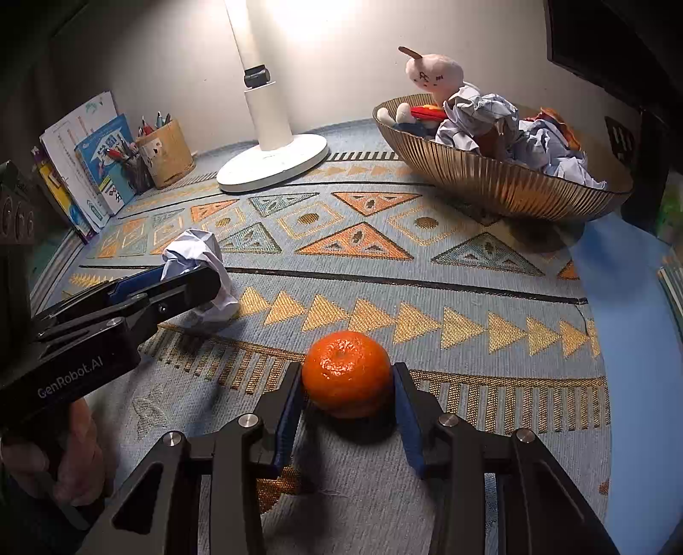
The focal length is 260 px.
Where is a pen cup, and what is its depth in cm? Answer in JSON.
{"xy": [164, 151], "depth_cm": 33.8}
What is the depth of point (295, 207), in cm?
23.8
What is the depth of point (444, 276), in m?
0.162
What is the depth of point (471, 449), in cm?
6.0
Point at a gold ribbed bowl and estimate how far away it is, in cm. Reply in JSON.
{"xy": [508, 189], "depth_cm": 12.6}
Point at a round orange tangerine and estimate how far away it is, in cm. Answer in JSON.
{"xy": [347, 378], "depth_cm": 9.7}
